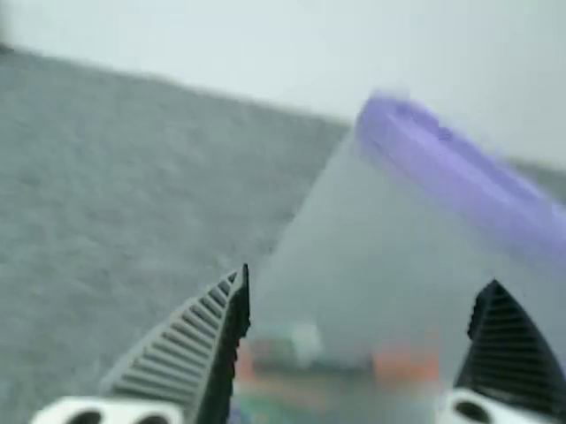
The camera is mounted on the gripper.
Q: Checking: how far is point (92, 13) from my camera right now in inches? Round it.
A: 16 inches
Q: How far is point (201, 112) from me, looking through this camera in inches? Round it.
A: 17 inches
Q: Give an estimate of the distance between point (26, 92) and point (478, 368). Answer in inches. Round it.
A: 18 inches
Q: Please report the distance between the lens and point (292, 80). Answer in inches. Round it.
A: 18 inches
Q: Distance of point (501, 147) from the lens in inches? Round it.
A: 21 inches
Q: Can you tell how far point (478, 368) is from the camera in inches? Round it.
A: 3 inches
